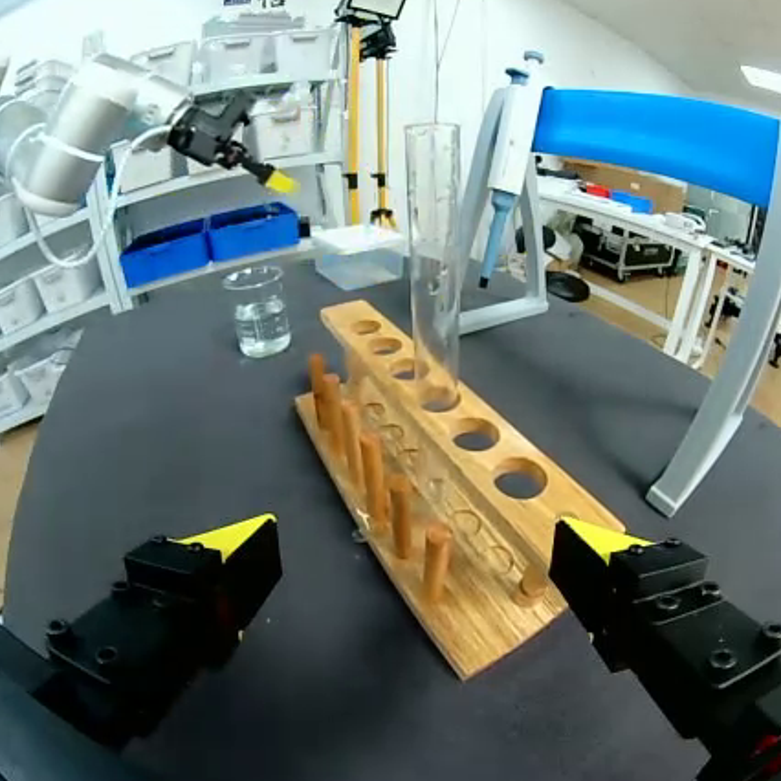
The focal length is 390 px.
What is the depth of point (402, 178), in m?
2.278
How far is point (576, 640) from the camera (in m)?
0.156
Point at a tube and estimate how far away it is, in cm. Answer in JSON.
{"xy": [433, 142], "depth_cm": 11.4}
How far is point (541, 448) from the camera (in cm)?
27.7
